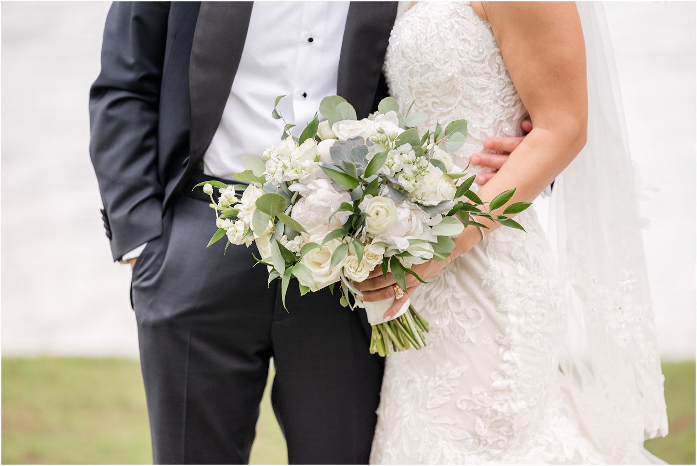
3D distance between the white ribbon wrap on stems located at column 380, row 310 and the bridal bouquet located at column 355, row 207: 0.232 m.
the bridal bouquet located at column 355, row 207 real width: 0.390 m.
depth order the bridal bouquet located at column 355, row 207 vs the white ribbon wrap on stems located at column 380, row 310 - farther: The white ribbon wrap on stems.
